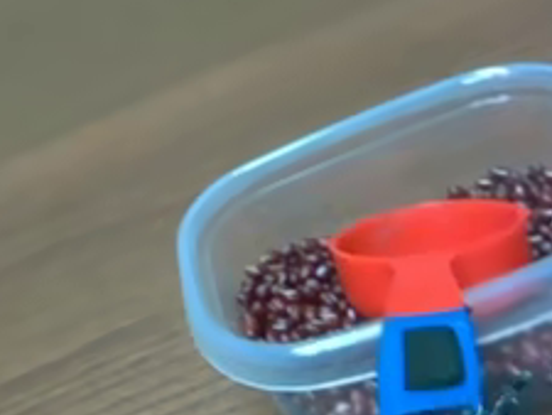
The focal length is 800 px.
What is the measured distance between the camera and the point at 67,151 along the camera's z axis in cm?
57.7

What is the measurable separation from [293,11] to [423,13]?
0.299 ft

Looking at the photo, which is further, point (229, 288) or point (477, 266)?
point (229, 288)

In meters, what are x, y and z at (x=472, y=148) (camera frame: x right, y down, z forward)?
(0.074, -0.024, 0.342)

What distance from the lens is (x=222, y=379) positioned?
0.350 metres

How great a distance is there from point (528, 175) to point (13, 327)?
263 millimetres

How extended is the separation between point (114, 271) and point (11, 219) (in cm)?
12.6

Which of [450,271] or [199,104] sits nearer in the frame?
[450,271]

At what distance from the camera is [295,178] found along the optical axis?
1.090ft

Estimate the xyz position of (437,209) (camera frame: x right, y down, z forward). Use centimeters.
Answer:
(5.9, 0.0, 32.7)

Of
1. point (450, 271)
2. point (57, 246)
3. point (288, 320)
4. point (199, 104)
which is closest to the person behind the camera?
point (450, 271)

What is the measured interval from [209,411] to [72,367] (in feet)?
0.274

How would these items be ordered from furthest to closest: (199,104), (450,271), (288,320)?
(199,104) > (288,320) > (450,271)

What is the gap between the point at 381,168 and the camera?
0.338m

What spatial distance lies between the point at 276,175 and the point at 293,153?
0.011 metres

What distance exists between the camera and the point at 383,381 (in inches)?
7.93

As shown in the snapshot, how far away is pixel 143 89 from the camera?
0.602 metres

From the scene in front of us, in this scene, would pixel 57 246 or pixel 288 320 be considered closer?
pixel 288 320

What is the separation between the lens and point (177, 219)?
1.499 ft

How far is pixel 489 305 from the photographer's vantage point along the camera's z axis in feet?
0.800

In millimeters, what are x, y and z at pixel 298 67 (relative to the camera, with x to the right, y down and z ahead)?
(13, -95, 557)

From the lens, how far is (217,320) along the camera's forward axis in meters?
0.267
